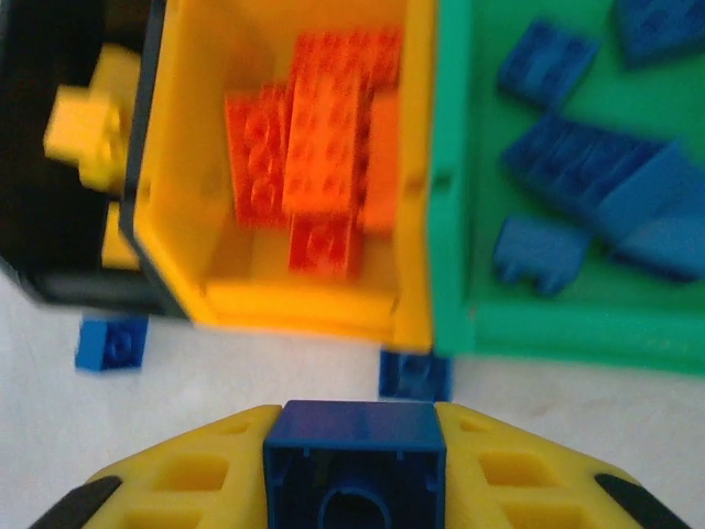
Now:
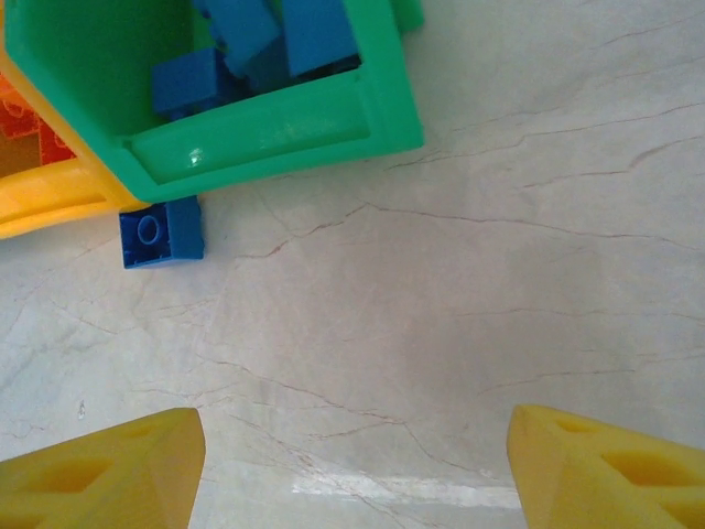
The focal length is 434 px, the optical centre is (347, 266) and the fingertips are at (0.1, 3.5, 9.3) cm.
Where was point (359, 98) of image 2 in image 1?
out of view
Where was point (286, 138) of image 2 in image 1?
[651, 350]
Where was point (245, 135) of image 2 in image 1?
[608, 336]
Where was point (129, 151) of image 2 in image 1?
[473, 318]
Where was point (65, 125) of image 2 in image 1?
[424, 275]
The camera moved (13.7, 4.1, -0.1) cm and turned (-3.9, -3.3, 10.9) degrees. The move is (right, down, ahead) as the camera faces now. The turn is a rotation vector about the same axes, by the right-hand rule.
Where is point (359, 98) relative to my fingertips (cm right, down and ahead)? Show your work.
Same point in image 1: out of view, so can't triangulate
Depth by eye: about 12.8 cm
Right of the camera = (x - centre x) * depth / focal length = (359 - 347) * 12.8 / 434 = 0.4 cm
Down from the camera = (y - centre y) * depth / focal length = (98 - 266) * 12.8 / 434 = -5.0 cm
From the fingertips = (right, down, depth) - fingertips = (0.4, -5.0, 12.8) - (0.1, 3.5, 9.3) = (0.3, -8.5, 3.5) cm
Between the fingers? no
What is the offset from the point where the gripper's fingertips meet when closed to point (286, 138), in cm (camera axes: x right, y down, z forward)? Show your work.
Same point in image 1: (651, 350)
Lens distortion: small
Corrected for the turn = (651, 350) rotated by (3.9, 3.3, -10.9) degrees = (696, 260)
Shift in x = 696 - 286 = 410 px
Pixels from centre = 696 - 347 = 349 px
Depth = (focal length * move right - pixels from centre * move ahead) / shift = (434 * 13.7 - 349 * (-0.1)) / 410 = (5945.8 - (-34.9)) / 410 = 5980.7 / 410 = 14.6 cm
Right of the camera = (x - centre x) * depth / focal length = (286 - 347) * 14.6 / 434 = -2.1 cm
Down from the camera = (y - centre y) * depth / focal length = (138 - 266) * 14.6 / 434 = -4.3 cm
From the fingertips = (right, down, depth) - fingertips = (-2.1, -4.3, 14.6) - (0.1, 3.5, 9.3) = (-2.2, -7.8, 5.3) cm
Between the fingers? no
